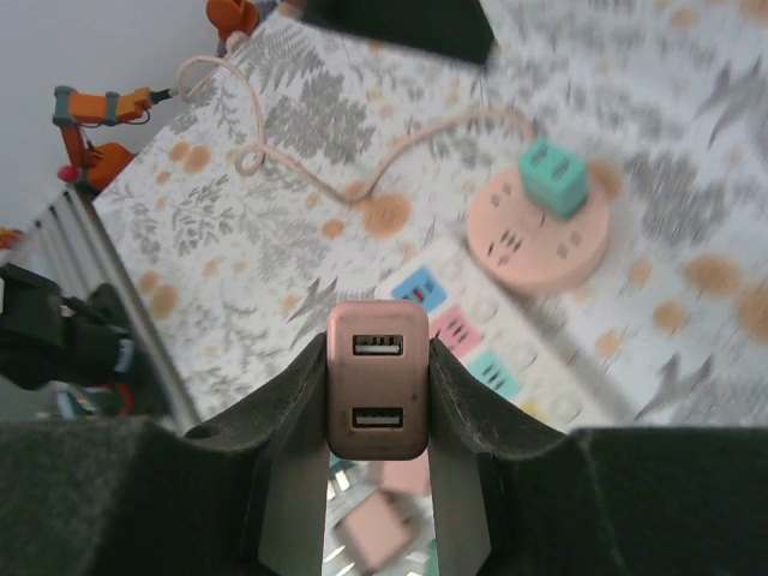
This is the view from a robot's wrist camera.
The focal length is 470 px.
[request] What width must the gripper clear to close on the brown USB plug located at (377, 336)?
A: 0.022 m B: 0.084 m C: 0.042 m
[reply] A: 0.022 m
[request] How long does the brown USB plug located at (377, 336) measure from end to end?
A: 0.199 m B: 0.039 m C: 0.116 m D: 0.067 m
[reply] B: 0.039 m
